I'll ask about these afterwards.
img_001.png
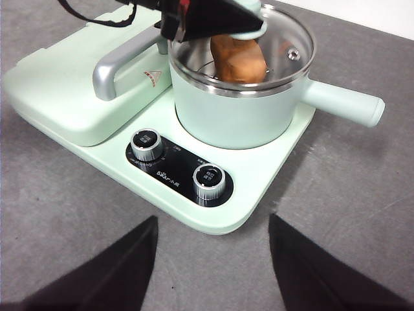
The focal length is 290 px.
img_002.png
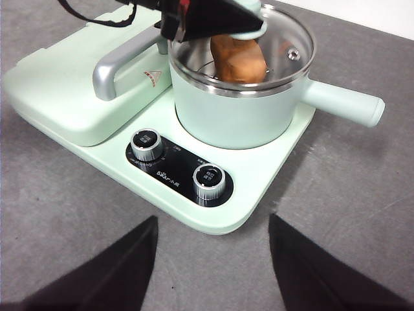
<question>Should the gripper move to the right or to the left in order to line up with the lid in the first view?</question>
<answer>right</answer>
